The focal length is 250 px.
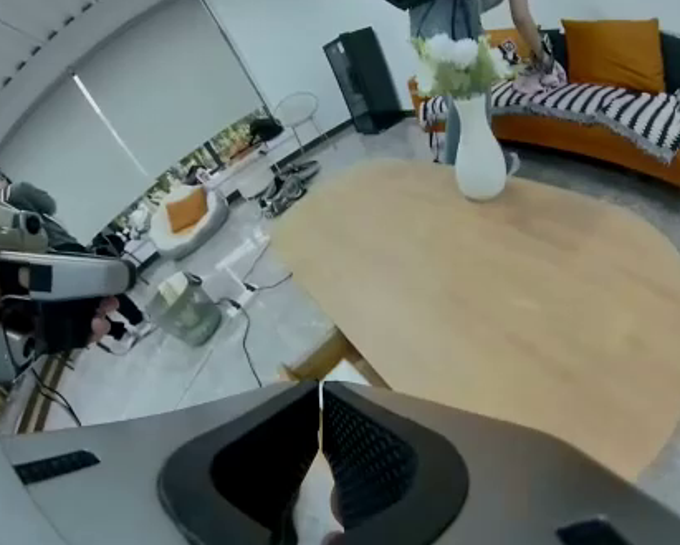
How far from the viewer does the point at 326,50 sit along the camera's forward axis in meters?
1.945

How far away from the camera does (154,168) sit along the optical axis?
2348mm

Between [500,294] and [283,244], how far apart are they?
0.533 meters

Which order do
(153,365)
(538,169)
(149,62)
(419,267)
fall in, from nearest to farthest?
1. (419,267)
2. (538,169)
3. (153,365)
4. (149,62)

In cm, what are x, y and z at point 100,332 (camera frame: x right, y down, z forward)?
(-20.7, 5.5, 16.0)

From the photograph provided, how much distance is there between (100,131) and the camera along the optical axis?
5.969ft

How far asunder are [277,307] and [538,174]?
4.992 ft

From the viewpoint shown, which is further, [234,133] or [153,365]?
[234,133]

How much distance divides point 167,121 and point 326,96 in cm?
193.1

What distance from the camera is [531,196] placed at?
1.388 ft

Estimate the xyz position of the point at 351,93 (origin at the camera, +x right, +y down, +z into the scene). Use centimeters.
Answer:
(14.5, -181.1, 219.4)

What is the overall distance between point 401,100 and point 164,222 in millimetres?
2866

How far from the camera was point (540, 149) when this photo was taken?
1.182m

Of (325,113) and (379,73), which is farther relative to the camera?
(325,113)

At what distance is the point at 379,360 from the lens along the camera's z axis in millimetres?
348

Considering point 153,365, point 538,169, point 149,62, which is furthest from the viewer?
point 149,62

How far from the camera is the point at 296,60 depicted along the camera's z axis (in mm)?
2312

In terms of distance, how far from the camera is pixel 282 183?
2159 millimetres

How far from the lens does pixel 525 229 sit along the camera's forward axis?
1.259 ft

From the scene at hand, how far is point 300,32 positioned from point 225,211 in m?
2.266

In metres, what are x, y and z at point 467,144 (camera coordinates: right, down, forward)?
(0.244, -0.236, 0.415)

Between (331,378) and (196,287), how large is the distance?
1064 mm
